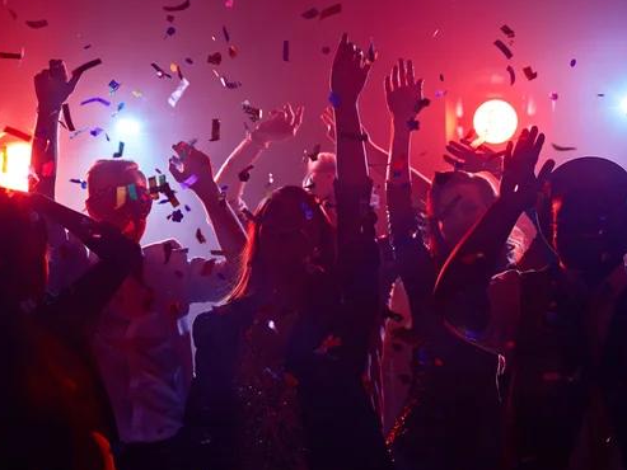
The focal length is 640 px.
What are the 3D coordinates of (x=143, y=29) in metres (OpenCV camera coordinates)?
(-1.55, -1.87, 5.78)

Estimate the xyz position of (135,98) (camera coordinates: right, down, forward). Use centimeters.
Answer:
(-174, -134, 622)

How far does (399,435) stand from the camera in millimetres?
2182

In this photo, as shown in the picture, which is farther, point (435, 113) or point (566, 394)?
point (435, 113)

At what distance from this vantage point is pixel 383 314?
7.36ft

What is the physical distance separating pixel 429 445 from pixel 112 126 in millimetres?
5026

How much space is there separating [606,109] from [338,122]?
615 centimetres

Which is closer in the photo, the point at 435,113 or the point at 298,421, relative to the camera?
the point at 298,421

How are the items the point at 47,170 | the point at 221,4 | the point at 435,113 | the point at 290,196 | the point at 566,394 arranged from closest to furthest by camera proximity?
the point at 566,394, the point at 290,196, the point at 47,170, the point at 221,4, the point at 435,113

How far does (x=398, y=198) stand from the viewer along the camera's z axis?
7.69 ft

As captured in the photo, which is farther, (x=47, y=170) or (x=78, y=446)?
(x=47, y=170)

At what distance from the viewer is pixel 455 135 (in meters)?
6.80

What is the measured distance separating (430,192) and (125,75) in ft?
14.2

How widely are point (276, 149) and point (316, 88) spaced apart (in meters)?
0.76

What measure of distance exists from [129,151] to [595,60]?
4991 millimetres

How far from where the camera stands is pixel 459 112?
677 centimetres

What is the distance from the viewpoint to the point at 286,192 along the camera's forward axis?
83.5 inches

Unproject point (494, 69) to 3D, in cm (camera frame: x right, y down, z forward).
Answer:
(191, -175, 676)

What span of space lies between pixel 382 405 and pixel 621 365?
3.98 ft

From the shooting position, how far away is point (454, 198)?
8.65 ft

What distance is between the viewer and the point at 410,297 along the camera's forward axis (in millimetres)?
2234

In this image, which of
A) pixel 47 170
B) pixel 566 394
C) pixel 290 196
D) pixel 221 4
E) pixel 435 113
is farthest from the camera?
pixel 435 113

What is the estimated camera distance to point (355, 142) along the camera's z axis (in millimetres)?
2055
